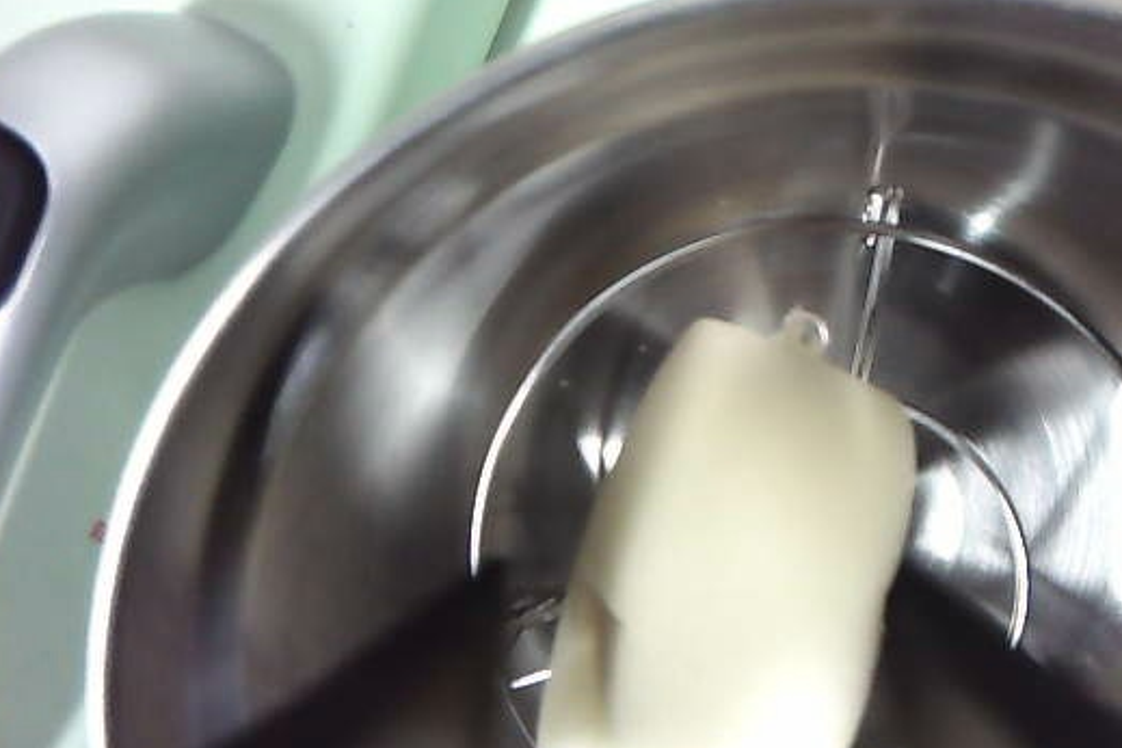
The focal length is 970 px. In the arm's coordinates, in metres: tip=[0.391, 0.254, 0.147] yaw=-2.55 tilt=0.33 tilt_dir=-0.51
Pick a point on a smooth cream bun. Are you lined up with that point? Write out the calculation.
Smooth cream bun: at (736, 584)
Where the gripper would land: (697, 587)
Offset right in the image ≈ 0.006 m
Offset up in the image ≈ 0.005 m
Image right, in the arm's axes = (cos(yaw), sin(yaw)) = (cos(-2.55), sin(-2.55)) = (-0.830, -0.558)
Image up, in the arm's axes = (-sin(yaw), cos(yaw)) = (0.558, -0.830)
Move = offset right × image right + offset up × image up = 0.006 × (-0.830, -0.558) + 0.005 × (0.558, -0.830) = (-0.002, -0.007) m
New position = tip + move = (0.391, 0.254) + (-0.002, -0.007) = (0.389, 0.247) m
Distance to move = √((-0.002)² + (-0.007)²) = 0.007 m
Lined up (within 0.02 m)? 0.007 < 0.02, so yes
